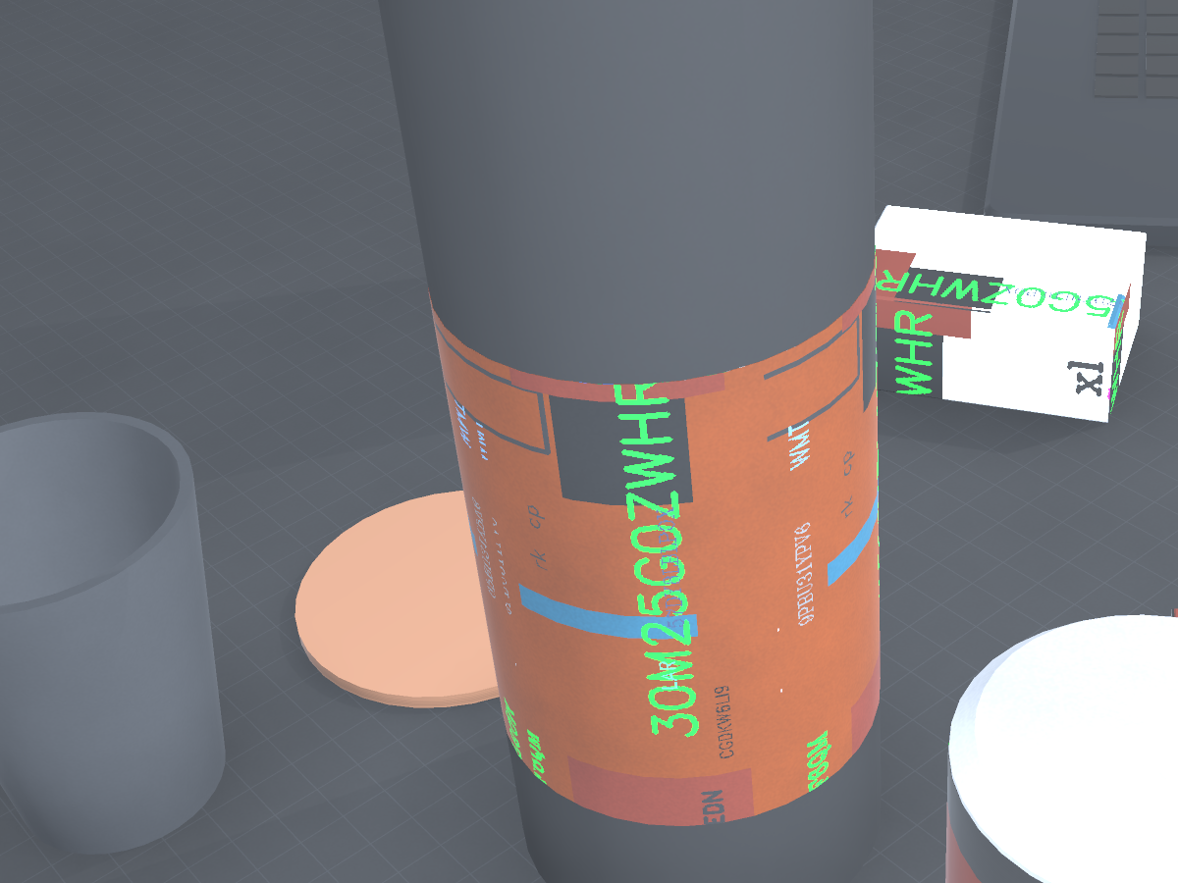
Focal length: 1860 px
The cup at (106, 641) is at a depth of 0.418 meters.
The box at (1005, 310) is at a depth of 0.557 meters.
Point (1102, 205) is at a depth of 0.647 meters.
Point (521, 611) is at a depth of 0.382 meters.
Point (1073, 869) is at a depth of 0.278 meters.
